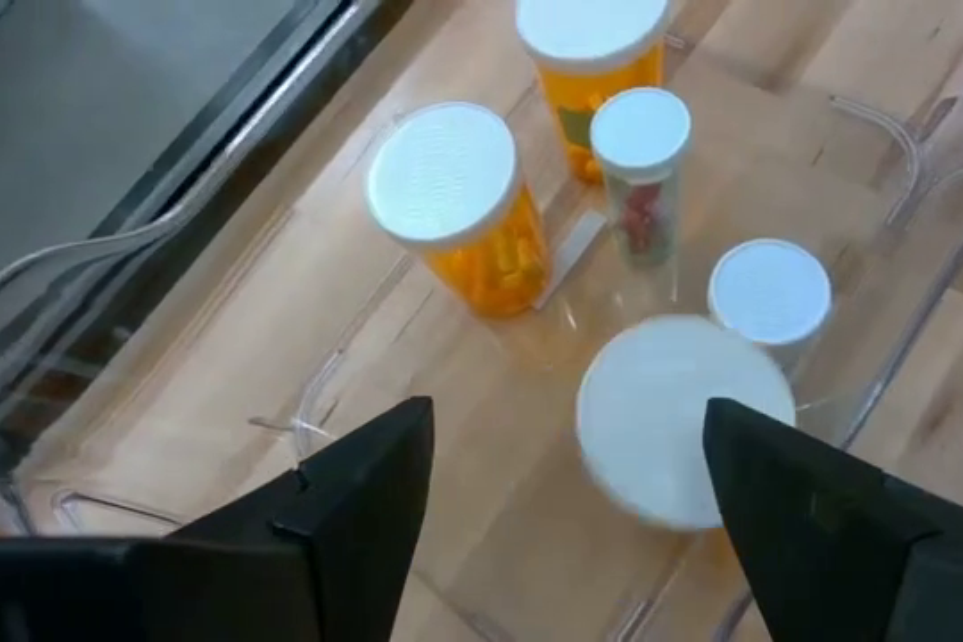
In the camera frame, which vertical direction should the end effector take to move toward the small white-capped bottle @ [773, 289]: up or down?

up

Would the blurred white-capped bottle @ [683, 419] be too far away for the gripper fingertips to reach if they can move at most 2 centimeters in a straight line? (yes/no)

Yes.

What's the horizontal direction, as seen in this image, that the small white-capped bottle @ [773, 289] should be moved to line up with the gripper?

left

